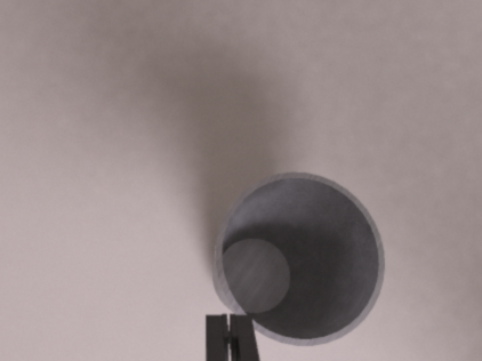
- Follow the gripper's pointing line: does it get within 0.94 inches of the cup? Return a boolean.
= False
- How much more must the gripper move forward for its fingers to be level with the cup? (in inches) Just the number.
= 4.8
- What tool-frame translation puts the tip on pixel column 273, row 222? (in inches) Just the number. Use signs: + is right and down and forward.
= 1.4, -0.1, 4.5
- Determine whether pixel column 441, row 218 is positioned to the right of the gripper in the frame. Return a boolean.
= True
- What is the remaining forward travel for the fingers to reach pixel column 441, row 218? (in inches) Just the number.
= 6.7
